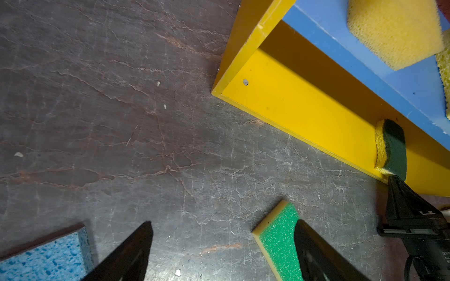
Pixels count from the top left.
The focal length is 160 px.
1. Should the jaws be shifted right to match up with the yellow bottom board at pixel column 300, row 93?
Yes
2. How far to the left or right of where the gripper is pointing is the bright green sponge at pixel column 274, row 232? Give it in cm. Use signs: + is left.
-6.7
3. Project the fingertip-to-yellow bottom board at pixel column 300, row 93 vector onto the approach axis: how long is it? Give it in cm.
22.5
4. What is the forward (approach-axis) distance from the jaw tips to the bright green sponge at pixel column 274, row 232? Give it in cm.
7.2
